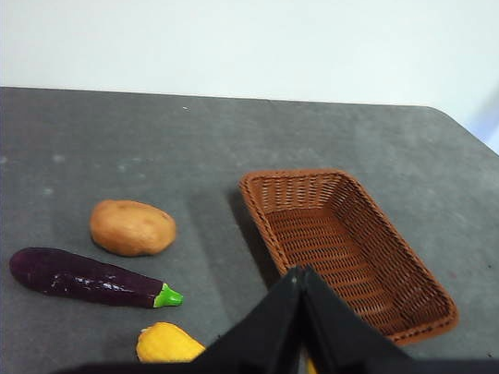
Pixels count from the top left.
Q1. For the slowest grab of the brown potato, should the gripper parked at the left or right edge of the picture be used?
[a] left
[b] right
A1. b

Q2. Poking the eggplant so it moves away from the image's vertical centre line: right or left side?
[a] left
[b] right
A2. b

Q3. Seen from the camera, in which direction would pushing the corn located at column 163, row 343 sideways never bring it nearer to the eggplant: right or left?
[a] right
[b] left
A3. a

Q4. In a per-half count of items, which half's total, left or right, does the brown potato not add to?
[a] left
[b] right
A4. b

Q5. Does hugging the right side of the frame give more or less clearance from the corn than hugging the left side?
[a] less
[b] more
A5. b

